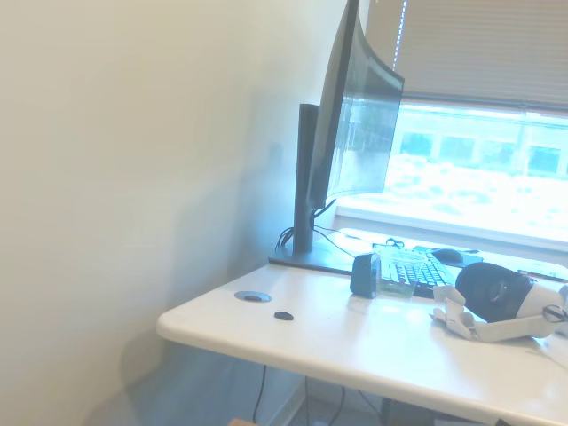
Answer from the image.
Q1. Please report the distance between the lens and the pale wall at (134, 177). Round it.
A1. about 85 centimetres

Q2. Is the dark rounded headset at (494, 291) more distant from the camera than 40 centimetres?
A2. yes

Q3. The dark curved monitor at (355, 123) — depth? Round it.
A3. about 122 centimetres

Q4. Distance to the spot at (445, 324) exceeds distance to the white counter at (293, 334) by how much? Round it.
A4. about 15 centimetres

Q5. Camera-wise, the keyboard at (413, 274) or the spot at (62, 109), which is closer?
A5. the spot at (62, 109)

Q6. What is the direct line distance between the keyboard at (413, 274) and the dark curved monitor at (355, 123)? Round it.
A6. about 36 centimetres

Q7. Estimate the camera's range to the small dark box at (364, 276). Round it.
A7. about 107 centimetres

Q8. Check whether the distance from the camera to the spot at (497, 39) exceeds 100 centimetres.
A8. yes

